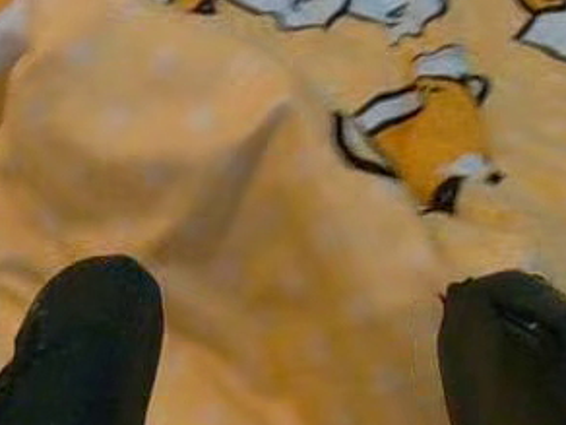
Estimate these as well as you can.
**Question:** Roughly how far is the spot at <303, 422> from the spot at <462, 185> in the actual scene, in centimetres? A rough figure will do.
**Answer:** About 13 cm apart.

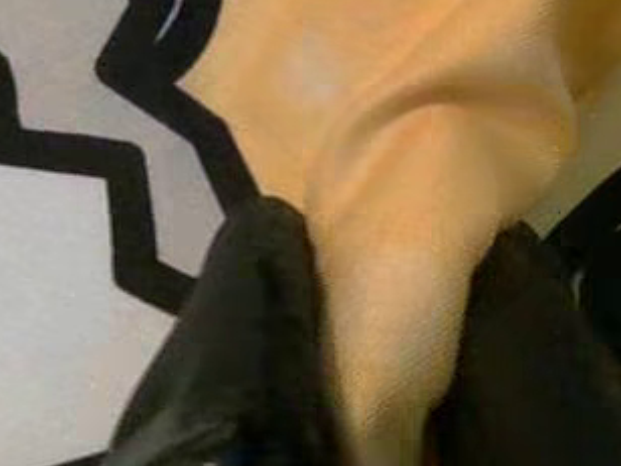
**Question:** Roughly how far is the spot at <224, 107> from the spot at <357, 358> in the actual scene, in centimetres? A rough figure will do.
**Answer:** About 6 cm apart.

